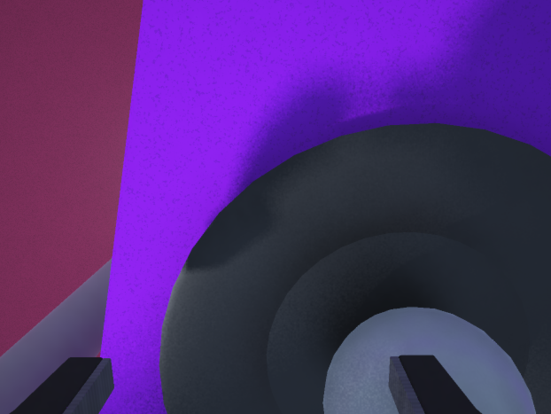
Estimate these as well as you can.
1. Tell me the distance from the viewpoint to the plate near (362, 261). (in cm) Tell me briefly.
The plate near (362, 261) sits 16.1 centimetres from the camera.
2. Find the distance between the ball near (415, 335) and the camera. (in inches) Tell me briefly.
In this image, the depth of the ball near (415, 335) is roughly 4.8 inches.
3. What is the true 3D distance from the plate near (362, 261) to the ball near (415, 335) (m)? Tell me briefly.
The real-world distance between the plate near (362, 261) and the ball near (415, 335) is approximately 0.042 metres.
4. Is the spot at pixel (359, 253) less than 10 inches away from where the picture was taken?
Yes.
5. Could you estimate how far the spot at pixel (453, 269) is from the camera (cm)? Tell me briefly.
From where the picture was taken, the spot at pixel (453, 269) is about 16.2 centimetres away.
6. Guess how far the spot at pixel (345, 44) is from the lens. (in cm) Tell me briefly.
The camera is separated from the spot at pixel (345, 44) by 14.7 centimetres.
